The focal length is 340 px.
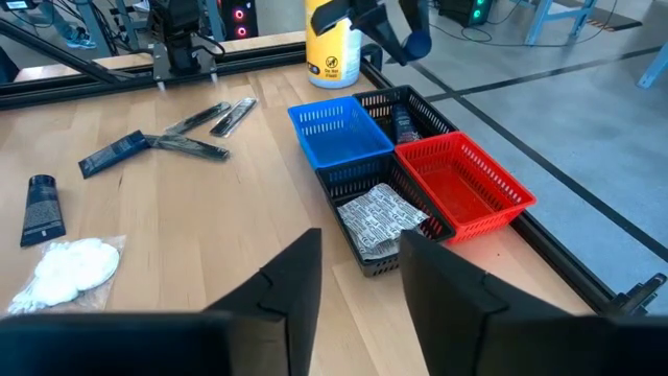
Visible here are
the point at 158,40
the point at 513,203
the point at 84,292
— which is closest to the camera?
the point at 84,292

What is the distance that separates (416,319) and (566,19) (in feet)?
14.293

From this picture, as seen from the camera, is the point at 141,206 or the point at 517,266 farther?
the point at 141,206

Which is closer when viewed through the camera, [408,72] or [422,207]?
[422,207]

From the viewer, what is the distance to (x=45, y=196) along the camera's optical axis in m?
0.441

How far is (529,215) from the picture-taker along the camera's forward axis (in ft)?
1.393

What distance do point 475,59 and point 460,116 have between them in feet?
3.079

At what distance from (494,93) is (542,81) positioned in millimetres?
452

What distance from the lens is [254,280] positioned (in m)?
0.070

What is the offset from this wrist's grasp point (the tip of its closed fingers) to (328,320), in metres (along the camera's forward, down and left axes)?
(0.239, 0.119, 0.014)

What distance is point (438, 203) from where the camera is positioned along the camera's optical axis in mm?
390

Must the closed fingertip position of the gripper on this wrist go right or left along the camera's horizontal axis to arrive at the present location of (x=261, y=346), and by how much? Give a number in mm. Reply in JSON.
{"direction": "left", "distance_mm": 20}

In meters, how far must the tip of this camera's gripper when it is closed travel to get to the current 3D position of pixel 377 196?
0.336

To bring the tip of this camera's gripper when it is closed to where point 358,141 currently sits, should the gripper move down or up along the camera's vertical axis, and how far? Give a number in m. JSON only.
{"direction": "up", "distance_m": 0.092}

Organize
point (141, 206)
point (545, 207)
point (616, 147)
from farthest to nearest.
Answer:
point (616, 147) → point (545, 207) → point (141, 206)

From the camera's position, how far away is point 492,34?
313.4cm

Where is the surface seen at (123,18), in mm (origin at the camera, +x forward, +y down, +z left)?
(2672, -1336, 1652)

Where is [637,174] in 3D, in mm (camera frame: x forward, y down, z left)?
(1738, -60, -1580)

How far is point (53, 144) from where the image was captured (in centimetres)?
55.8

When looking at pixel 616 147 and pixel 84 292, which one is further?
pixel 616 147

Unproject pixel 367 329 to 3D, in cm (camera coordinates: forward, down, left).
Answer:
(34.1, 14.4, -3.7)

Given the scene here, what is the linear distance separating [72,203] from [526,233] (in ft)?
1.971

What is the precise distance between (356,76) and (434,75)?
2077mm

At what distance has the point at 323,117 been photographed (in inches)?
21.97

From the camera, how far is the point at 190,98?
0.667m

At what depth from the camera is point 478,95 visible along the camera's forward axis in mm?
2330

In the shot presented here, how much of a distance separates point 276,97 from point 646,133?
239.7 centimetres
